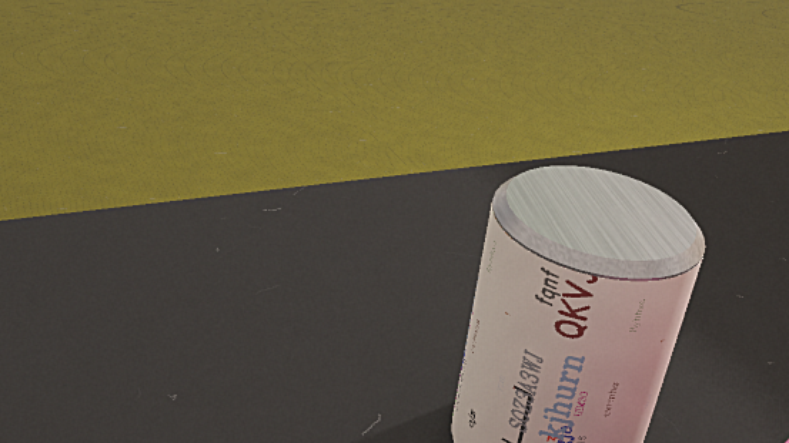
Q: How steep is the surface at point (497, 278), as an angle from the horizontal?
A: 90°.
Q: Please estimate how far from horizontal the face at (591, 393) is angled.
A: 90°.
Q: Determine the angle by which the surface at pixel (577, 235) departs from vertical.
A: 90°.
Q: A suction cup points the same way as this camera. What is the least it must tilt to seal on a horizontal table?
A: 60°.
